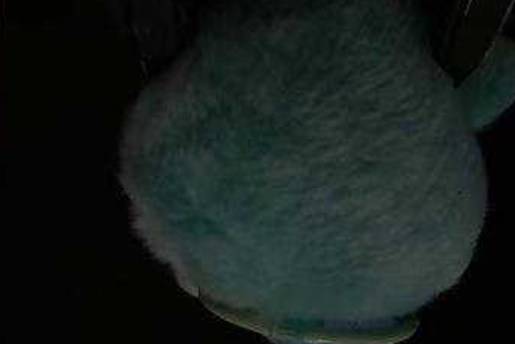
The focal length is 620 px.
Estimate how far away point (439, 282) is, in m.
0.099
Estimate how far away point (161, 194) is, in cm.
8.8
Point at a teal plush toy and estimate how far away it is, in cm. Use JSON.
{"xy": [303, 170], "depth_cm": 7.7}
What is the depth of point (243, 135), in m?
0.078
